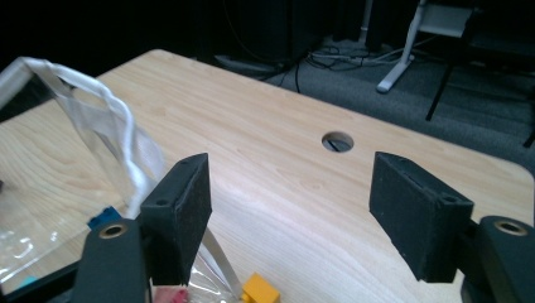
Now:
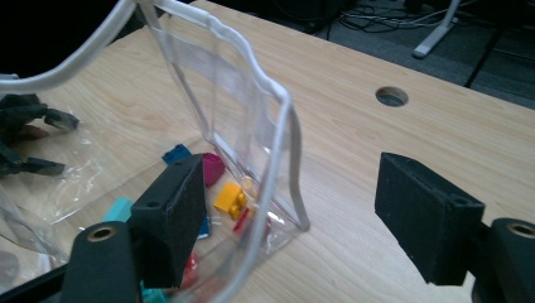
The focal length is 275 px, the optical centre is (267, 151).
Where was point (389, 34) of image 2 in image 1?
[353, 72]
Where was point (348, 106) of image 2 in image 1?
[294, 154]
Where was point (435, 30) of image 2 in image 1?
[395, 67]
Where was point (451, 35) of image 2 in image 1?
[409, 71]
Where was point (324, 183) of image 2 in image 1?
[265, 242]
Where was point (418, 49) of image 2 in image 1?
[381, 85]
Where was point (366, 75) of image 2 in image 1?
[313, 120]
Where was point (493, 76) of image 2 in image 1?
[451, 107]
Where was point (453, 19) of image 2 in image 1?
[410, 57]
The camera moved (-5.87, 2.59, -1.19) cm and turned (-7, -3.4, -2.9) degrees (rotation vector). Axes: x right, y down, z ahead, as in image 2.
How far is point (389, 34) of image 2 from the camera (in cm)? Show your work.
Match in image 1: (353, 72)
Lens distortion: small
Corrected for the turn = (353, 72) rotated by (7, 3.4, 2.9) degrees = (381, 37)
Shift in x = 381 − 389 = -8 px, too small to triangulate
Depth ≈ 172.9 cm
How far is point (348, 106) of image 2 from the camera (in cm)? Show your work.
Match in image 1: (294, 154)
Lens distortion: small
Corrected for the turn = (294, 154) rotated by (7, 3.4, 2.9) degrees = (311, 122)
Shift in x = 311 − 348 = -37 px
Pixels from centre = 311 − 267 = 44 px
Depth = (focal length × move right − pixels from centre × move ahead) / shift = (275 × (-5.87) − 44 × (-1.19)) / (-37) = (-1614.25 − (-52.36)) / (-37) = -1561.89 / (-37) = 42.2 cm
